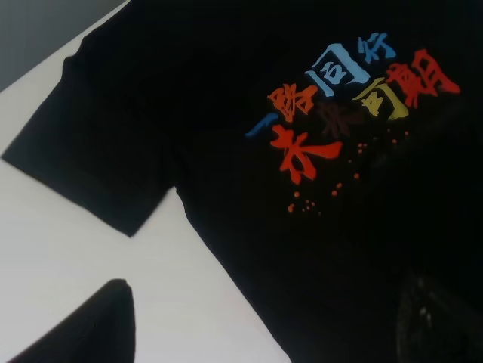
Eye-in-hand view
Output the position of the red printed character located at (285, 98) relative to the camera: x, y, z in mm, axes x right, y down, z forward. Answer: [44, -95, 506]
